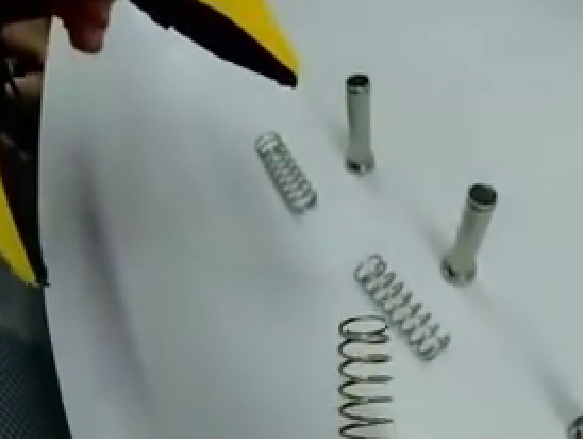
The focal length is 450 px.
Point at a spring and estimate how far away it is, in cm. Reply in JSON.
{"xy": [373, 275], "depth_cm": 21.1}
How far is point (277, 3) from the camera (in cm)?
36.0
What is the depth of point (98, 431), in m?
0.176
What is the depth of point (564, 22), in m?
0.340
